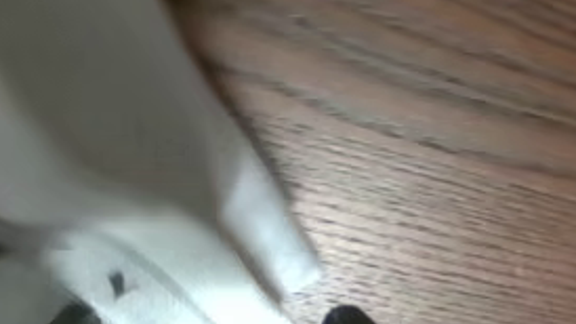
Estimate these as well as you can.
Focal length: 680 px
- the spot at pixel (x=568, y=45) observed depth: 5.6 inches
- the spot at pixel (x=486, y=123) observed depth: 5.8 inches
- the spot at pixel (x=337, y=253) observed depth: 6.0 inches
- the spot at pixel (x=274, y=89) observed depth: 5.1 inches
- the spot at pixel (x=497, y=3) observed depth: 5.3 inches
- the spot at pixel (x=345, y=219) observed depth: 5.8 inches
